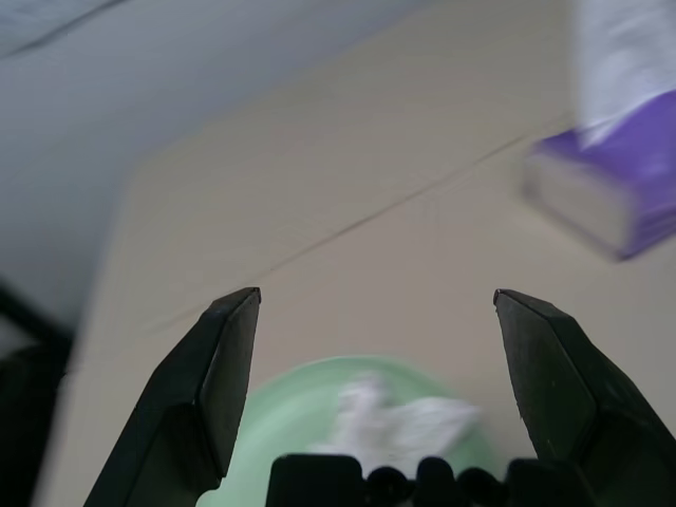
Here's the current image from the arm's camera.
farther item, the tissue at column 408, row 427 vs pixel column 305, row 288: pixel column 305, row 288
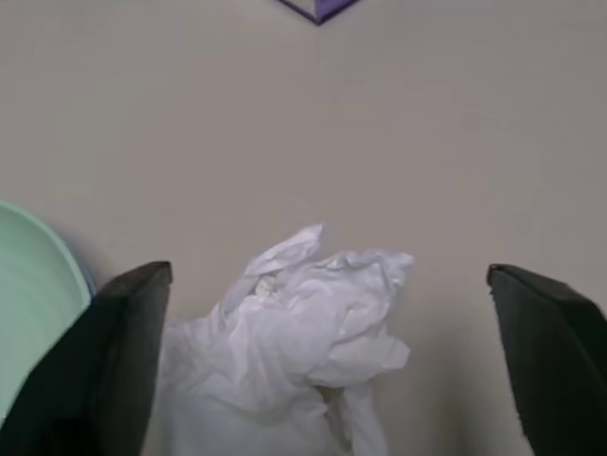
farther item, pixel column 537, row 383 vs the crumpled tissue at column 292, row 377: the crumpled tissue at column 292, row 377
